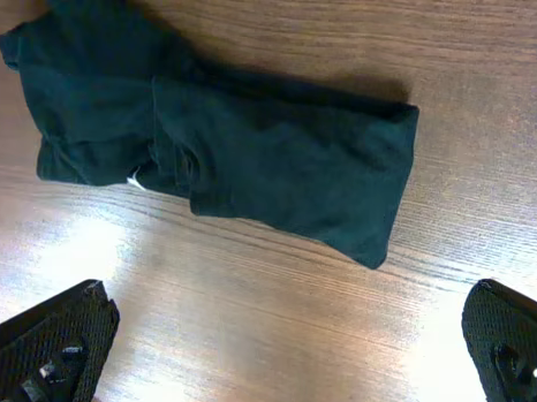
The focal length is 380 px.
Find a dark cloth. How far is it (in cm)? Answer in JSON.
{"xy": [282, 151], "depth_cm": 27.5}
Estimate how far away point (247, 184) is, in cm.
29.8
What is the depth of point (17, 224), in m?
0.433
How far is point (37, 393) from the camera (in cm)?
8.4
